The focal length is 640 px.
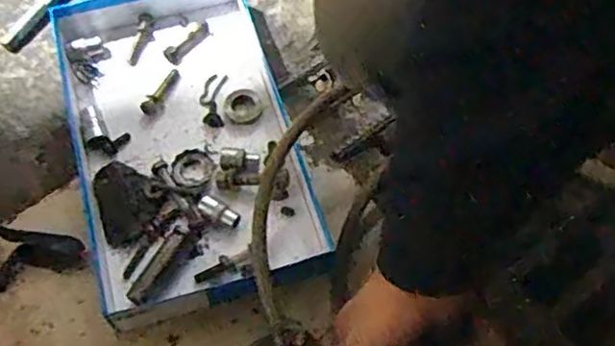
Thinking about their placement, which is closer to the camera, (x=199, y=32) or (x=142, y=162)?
(x=142, y=162)

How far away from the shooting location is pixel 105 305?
1.907ft

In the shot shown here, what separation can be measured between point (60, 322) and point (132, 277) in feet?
0.238

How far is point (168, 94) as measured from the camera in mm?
693

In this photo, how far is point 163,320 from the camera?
57.6 cm

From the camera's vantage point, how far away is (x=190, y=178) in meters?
0.642

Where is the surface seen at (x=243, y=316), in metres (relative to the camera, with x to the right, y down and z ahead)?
(-0.057, 0.129, 0.578)

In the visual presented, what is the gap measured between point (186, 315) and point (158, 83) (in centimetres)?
26.0

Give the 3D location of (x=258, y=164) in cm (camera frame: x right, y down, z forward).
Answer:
(-4.9, -0.8, 64.5)

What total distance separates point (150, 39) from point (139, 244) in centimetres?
25.3

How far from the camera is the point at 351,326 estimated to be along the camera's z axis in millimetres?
428

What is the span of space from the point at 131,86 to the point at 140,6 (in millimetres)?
105

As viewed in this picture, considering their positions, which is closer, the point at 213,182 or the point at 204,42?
the point at 213,182

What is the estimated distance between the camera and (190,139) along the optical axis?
66.7 centimetres

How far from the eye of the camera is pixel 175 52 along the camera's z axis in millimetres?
718

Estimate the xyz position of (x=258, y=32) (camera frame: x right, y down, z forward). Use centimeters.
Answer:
(-5.6, -16.3, 74.6)

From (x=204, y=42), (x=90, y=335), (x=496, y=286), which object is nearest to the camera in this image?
(x=496, y=286)

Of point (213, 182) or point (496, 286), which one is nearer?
point (496, 286)

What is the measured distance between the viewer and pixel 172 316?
22.78 inches

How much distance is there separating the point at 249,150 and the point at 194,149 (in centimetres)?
5.7

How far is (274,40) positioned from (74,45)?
22.1 centimetres

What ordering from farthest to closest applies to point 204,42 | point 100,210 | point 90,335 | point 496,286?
point 204,42, point 100,210, point 90,335, point 496,286

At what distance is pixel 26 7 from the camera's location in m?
0.767
